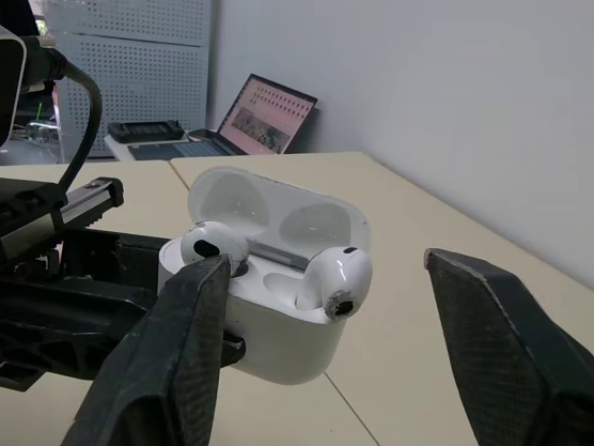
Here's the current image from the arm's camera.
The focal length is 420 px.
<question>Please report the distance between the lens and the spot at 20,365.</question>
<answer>roughly 10.6cm</answer>
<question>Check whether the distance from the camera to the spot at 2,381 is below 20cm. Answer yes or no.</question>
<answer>yes</answer>
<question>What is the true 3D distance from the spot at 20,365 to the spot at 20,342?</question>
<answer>roughly 0.9cm</answer>
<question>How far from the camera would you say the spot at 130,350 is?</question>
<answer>roughly 6.4cm</answer>
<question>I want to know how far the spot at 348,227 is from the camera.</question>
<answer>roughly 11.7cm</answer>
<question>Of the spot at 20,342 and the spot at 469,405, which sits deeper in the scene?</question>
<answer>the spot at 20,342</answer>
